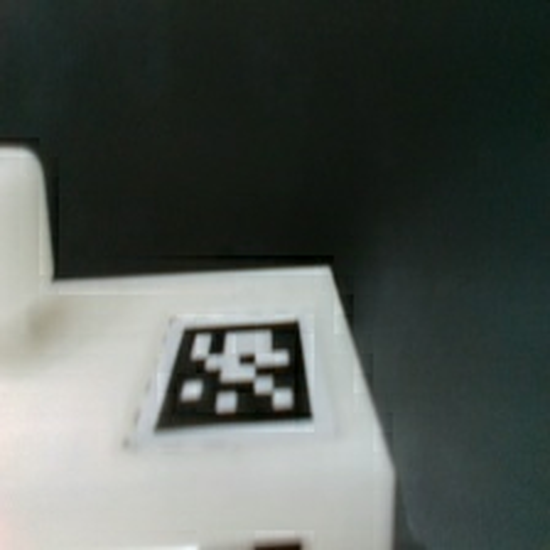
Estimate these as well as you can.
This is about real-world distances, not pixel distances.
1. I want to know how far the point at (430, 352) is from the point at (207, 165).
Approximately 2.6 inches.
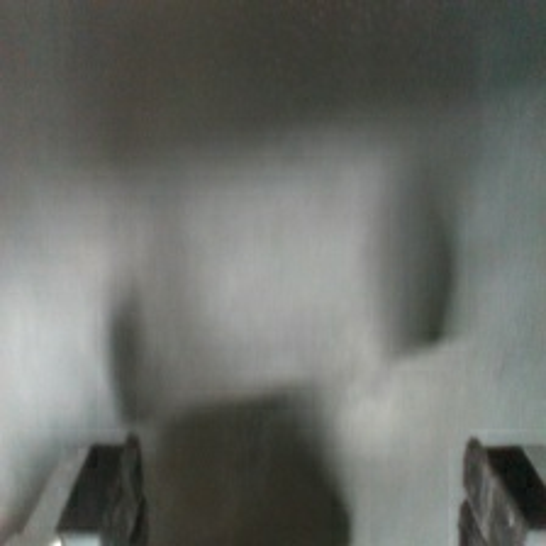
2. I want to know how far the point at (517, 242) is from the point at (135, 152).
Approximately 3.4 inches.
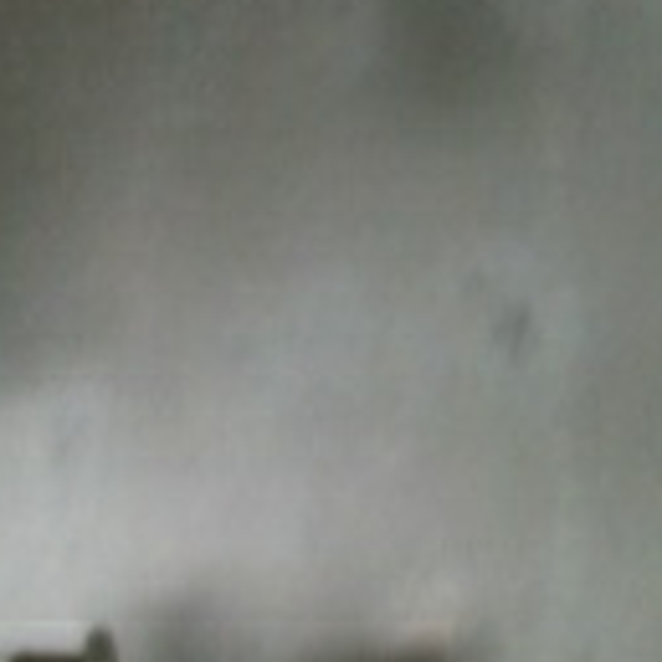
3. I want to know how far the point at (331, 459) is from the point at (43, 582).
Approximately 1.6 inches.
